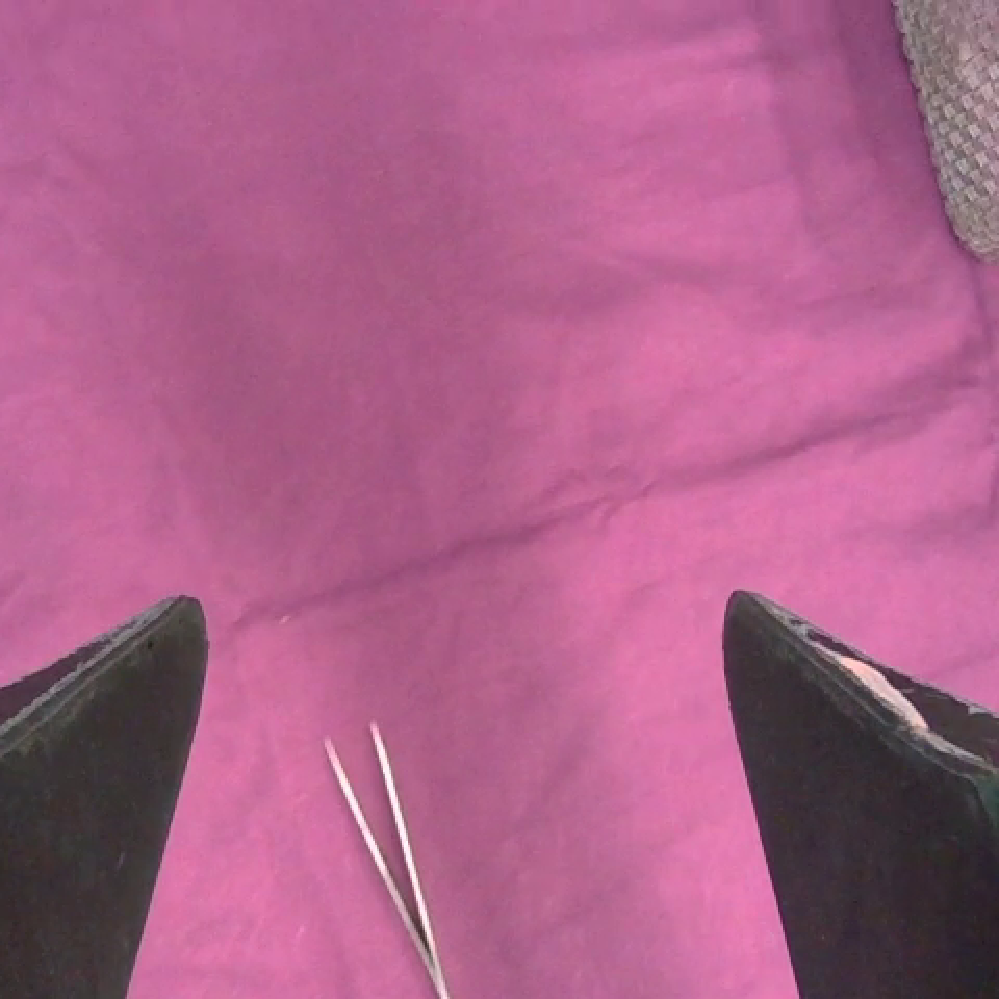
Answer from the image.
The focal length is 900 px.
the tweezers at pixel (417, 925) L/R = left
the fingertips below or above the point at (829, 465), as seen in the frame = below
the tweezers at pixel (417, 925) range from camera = 33.7 centimeters
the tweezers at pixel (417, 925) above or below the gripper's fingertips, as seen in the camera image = below
